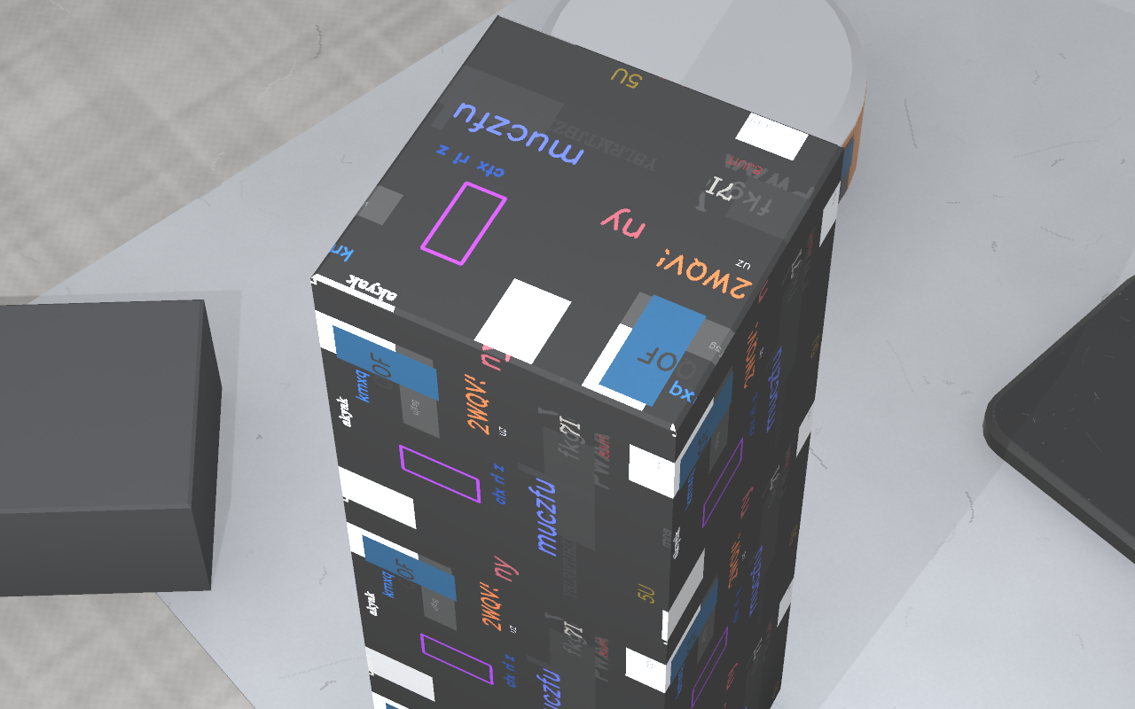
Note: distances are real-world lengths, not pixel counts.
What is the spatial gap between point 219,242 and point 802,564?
17.4 cm

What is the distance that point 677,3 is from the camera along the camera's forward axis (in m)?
0.69

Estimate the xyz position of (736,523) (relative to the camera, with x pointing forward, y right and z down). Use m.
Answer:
(0.491, 0.031, 0.031)

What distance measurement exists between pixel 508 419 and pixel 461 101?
5.7 cm

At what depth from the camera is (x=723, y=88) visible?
66.9 centimetres

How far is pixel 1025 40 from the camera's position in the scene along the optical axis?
28.49 inches

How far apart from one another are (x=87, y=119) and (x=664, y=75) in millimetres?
157

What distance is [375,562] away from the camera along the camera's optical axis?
507 millimetres

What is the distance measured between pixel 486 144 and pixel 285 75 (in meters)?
0.28

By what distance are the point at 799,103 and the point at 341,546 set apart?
158 millimetres

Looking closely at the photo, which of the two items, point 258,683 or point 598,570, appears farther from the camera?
point 258,683

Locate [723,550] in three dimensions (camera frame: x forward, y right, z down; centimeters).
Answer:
(48.9, 2.8, 3.6)

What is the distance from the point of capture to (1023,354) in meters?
0.66

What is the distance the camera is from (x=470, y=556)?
1.594ft

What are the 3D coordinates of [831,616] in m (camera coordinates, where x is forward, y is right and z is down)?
(0.623, 0.061, 0.061)

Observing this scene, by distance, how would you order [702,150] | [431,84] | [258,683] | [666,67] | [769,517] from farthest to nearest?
[431,84] → [666,67] → [258,683] → [769,517] → [702,150]

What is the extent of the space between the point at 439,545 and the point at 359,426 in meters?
0.03

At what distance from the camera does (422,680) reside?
1.766 feet

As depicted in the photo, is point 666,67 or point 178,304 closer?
point 178,304

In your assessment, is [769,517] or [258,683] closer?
[769,517]

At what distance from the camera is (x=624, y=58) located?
675 millimetres

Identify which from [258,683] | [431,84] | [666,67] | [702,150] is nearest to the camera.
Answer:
[702,150]

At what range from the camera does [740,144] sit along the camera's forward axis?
0.45 meters
